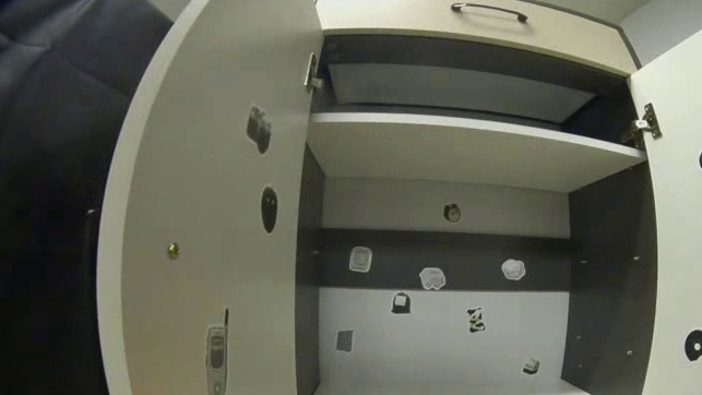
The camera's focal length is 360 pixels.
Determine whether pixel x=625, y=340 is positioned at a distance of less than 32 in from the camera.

yes

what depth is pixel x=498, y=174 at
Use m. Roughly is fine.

I'd estimate 0.57 m.

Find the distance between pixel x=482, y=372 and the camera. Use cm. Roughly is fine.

53 cm.

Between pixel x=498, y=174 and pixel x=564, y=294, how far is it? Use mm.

Close to 300 mm.

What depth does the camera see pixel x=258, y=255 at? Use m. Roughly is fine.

Approximately 0.26 m.

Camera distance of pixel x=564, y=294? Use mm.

It's 561 mm away.

